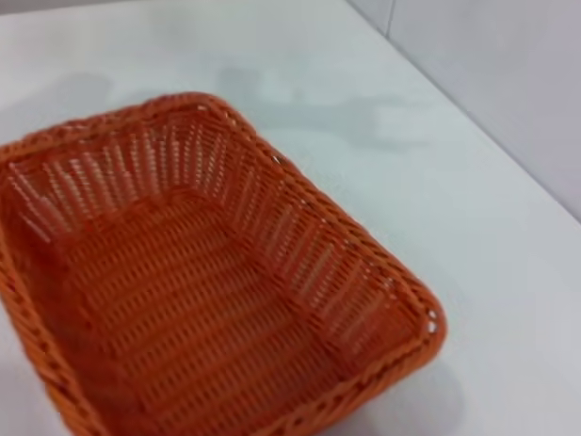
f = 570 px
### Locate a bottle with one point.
bottle not found

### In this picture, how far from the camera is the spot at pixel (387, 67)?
0.679 m

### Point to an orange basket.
(197, 283)

